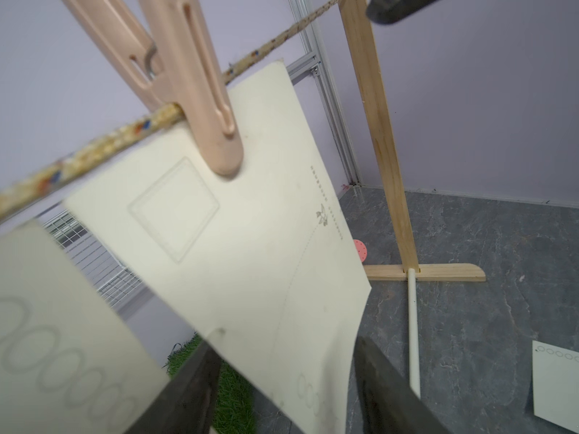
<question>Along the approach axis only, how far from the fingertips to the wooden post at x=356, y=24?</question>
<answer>24.3 centimeters</answer>
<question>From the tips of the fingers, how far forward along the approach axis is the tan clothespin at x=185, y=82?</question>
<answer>1.3 centimeters</answer>
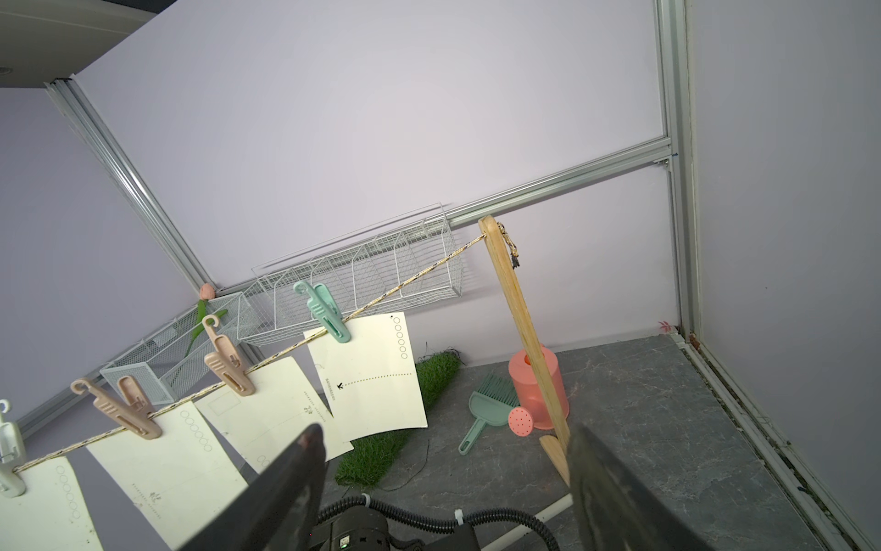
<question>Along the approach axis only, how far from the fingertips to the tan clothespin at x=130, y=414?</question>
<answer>11.9 centimeters</answer>
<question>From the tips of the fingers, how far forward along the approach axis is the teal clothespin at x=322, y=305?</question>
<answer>17.3 centimeters</answer>
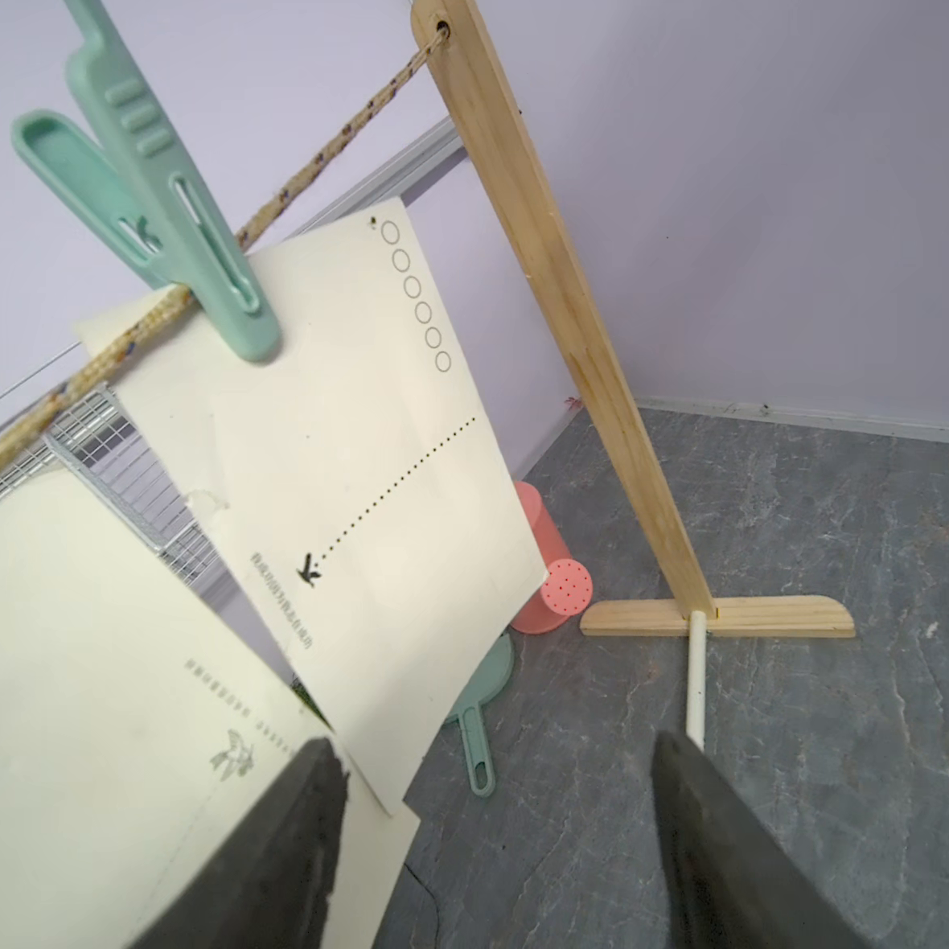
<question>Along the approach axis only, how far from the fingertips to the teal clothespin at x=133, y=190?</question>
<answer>5.7 centimeters</answer>
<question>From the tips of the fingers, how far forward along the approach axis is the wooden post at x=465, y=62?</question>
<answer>20.0 centimeters</answer>
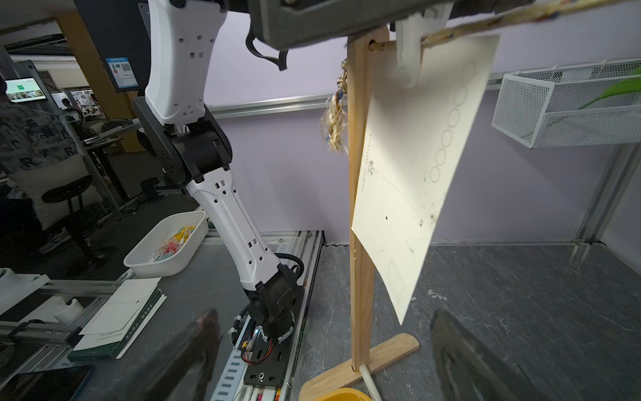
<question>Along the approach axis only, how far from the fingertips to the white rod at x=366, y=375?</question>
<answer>14.1 centimeters</answer>
